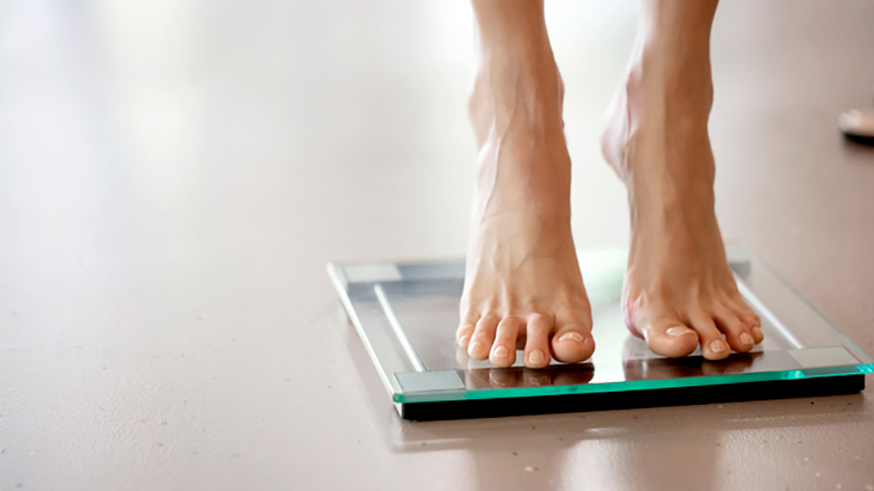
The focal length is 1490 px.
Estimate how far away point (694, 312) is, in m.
0.949
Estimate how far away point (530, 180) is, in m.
0.962
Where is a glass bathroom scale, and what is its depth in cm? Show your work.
Location: (616, 366)
Edges: (358, 331), (870, 361)
Size in pixels = √((870 - 358)² + (361 - 331)²) = 513 px
Real size ≈ 32.0 cm
Distance = focal length × real size / size in pixels = 1490 × 32.0 / 513 = 92.9 cm
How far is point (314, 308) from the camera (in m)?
1.049
